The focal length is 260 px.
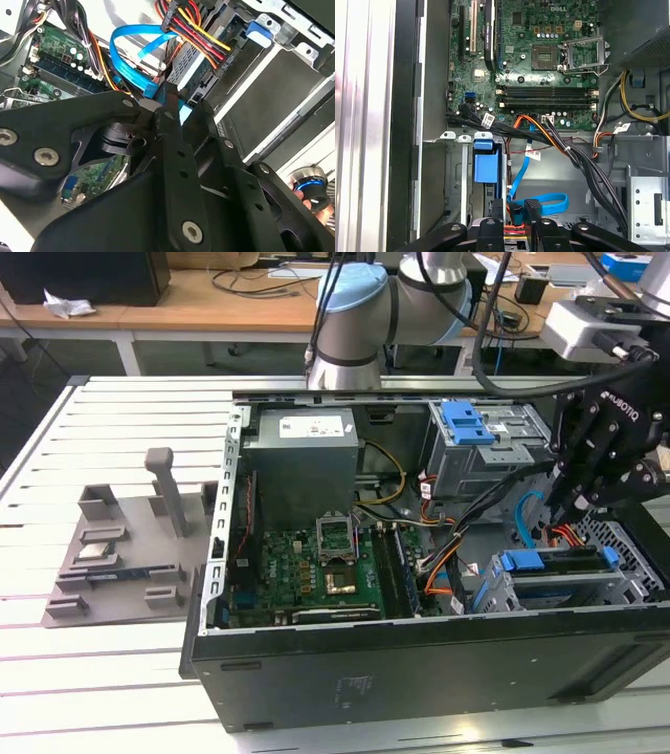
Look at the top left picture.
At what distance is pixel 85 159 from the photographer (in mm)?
98

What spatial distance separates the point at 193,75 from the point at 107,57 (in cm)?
11.1

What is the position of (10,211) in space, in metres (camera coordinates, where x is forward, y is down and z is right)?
(0.062, 0.020, -0.038)

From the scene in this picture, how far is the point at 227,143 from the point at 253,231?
55 millimetres

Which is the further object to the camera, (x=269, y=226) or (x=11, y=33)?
(x=11, y=33)

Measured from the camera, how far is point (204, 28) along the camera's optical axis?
21.2 cm

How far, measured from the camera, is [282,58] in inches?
10.38

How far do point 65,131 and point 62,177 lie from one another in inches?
0.70

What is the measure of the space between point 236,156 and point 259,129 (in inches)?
5.90

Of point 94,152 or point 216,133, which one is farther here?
point 216,133

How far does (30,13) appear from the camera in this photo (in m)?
0.227

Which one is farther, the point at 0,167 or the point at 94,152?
the point at 94,152

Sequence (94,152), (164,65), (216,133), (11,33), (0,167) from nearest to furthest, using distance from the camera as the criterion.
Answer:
(0,167), (94,152), (216,133), (11,33), (164,65)

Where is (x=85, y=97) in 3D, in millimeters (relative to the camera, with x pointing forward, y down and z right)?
(100, -11, -32)

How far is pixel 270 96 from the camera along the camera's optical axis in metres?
0.257

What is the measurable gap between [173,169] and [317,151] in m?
0.433

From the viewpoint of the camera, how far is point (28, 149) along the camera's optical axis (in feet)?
0.221

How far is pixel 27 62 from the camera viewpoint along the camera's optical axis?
303mm

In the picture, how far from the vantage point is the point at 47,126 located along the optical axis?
0.078 m

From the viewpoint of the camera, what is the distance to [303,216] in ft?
0.316

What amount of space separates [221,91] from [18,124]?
15.1cm

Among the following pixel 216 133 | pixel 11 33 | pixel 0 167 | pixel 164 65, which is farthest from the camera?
pixel 164 65

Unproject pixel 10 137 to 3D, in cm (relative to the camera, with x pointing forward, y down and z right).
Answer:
(6.8, 0.3, -4.2)
